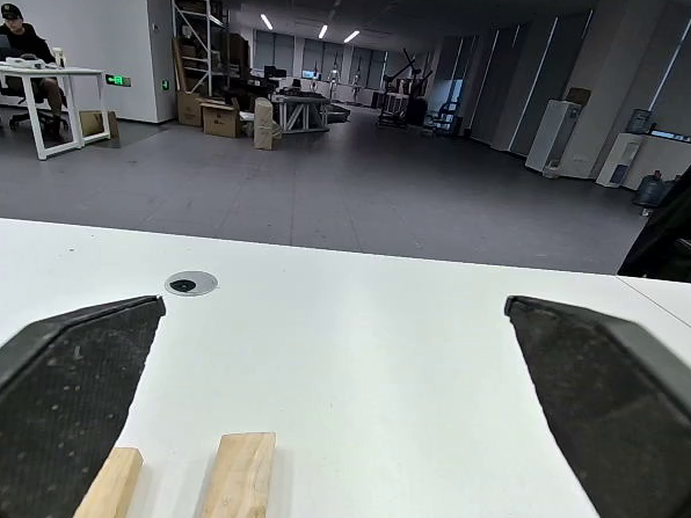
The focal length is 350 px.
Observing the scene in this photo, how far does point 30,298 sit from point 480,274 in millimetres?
577

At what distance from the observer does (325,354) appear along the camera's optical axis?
345mm

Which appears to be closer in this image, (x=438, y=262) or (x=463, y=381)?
(x=463, y=381)

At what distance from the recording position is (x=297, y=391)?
29.8 centimetres

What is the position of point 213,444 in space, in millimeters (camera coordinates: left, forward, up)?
(94, 241, -132)

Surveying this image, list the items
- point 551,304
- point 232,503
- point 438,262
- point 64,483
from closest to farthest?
point 64,483, point 551,304, point 232,503, point 438,262

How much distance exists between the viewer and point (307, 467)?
0.237m

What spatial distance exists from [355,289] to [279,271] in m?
0.105

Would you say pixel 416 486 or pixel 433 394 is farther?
pixel 433 394

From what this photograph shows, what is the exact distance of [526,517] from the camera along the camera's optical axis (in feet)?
0.748

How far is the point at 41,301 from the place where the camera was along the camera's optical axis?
1.152ft

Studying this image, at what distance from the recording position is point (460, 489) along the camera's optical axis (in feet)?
0.789

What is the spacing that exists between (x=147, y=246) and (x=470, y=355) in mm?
439

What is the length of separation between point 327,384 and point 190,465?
12.5 cm

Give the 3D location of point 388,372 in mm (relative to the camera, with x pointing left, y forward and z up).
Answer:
(-42, 335, -110)

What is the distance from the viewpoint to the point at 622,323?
65mm

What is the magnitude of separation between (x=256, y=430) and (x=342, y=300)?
0.206m

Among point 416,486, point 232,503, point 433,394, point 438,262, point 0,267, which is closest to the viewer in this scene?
point 232,503

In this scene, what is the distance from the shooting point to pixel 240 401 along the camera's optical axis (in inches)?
10.95

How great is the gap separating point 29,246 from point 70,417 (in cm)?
51.9

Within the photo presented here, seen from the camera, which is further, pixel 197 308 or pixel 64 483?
pixel 197 308

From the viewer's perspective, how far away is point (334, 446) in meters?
0.256

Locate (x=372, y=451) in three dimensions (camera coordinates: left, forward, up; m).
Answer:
(-0.021, 0.257, -0.145)
